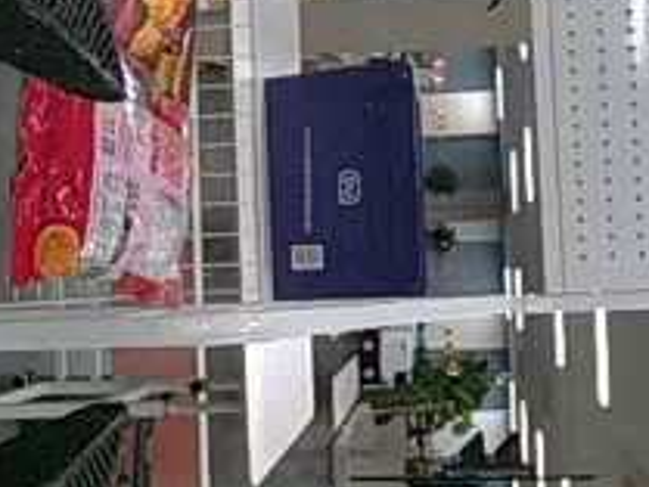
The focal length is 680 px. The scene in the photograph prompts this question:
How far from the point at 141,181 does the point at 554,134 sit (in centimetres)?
33.8

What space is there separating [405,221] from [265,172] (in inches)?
12.62

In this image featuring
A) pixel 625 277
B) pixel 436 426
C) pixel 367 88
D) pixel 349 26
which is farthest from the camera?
pixel 436 426

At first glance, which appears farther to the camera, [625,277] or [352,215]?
[352,215]

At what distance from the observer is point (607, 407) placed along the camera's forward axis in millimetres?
5861

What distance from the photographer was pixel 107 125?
1.277ft

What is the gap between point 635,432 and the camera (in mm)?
5193

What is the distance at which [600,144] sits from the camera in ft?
1.79

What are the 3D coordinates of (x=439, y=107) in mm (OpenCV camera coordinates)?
(1093, -1291, 6305)

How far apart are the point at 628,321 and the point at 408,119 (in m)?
4.60

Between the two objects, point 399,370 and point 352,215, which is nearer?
point 352,215

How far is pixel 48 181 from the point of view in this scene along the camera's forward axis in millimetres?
369

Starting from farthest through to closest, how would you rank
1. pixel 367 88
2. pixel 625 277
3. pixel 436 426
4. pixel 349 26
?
1. pixel 436 426
2. pixel 349 26
3. pixel 367 88
4. pixel 625 277

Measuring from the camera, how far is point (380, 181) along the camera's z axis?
1415 millimetres

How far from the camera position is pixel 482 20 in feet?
8.49

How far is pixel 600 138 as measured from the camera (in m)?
0.55

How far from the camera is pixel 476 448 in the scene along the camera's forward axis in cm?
706.9

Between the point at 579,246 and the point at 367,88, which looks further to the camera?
the point at 367,88

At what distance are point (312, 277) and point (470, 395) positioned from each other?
6.19 metres

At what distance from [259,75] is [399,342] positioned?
6058mm

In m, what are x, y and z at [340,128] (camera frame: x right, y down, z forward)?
(0.036, -0.245, 1.442)

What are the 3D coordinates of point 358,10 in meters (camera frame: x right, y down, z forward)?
(0.131, -0.862, 2.496)

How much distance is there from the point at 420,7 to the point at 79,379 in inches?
67.97
